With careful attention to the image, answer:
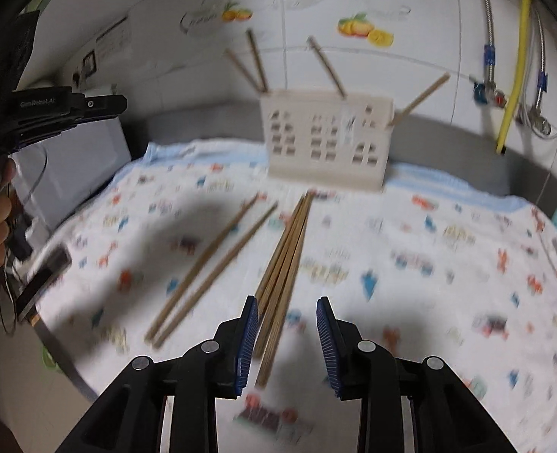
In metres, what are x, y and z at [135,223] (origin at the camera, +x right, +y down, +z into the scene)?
(-0.230, -0.009, 0.326)

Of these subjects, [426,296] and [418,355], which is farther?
[426,296]

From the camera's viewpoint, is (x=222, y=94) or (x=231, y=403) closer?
(x=231, y=403)

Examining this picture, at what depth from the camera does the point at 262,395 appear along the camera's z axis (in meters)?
0.144

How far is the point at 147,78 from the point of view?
448 millimetres

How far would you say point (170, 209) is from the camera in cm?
34.5

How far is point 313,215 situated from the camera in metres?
0.305

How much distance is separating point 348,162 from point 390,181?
0.336 ft

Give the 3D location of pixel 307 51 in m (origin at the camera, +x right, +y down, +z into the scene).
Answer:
(0.051, -0.329, 0.344)

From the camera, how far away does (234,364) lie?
0.066 metres

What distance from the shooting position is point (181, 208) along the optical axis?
34.5 cm

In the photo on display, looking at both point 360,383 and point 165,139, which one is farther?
point 165,139

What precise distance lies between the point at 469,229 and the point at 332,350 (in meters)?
0.328

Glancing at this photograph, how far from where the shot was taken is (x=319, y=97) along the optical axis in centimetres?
27.2

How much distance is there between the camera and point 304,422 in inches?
4.93

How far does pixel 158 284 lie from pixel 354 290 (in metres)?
0.212

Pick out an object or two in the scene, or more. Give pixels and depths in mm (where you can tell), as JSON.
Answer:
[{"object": "yellow hose", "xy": [519, 74]}, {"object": "cream slotted utensil holder", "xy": [325, 140], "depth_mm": 312}, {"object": "patterned cloth", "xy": [418, 252], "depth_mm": 243}]

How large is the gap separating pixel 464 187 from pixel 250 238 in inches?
16.81
